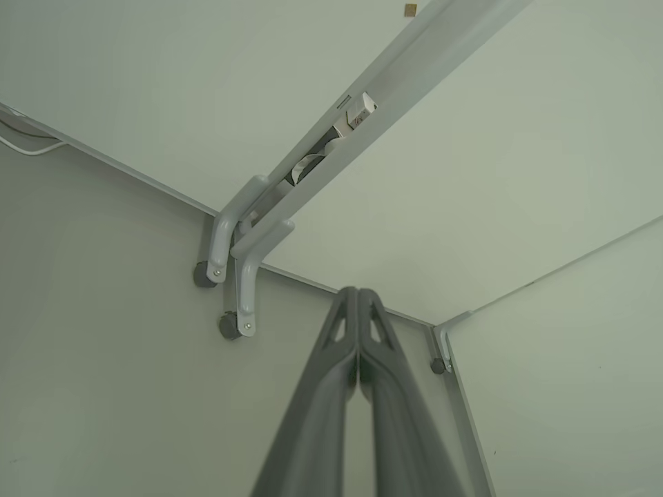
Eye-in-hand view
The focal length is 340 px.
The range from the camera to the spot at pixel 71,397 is 43.4 centimeters.
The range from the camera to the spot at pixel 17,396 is 40.2 centimeters.
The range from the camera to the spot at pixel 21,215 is 52.2 centimeters.
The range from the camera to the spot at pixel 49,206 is 55.7 centimeters.
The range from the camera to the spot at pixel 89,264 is 54.3 centimeters.
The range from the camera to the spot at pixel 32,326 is 45.3 centimeters.
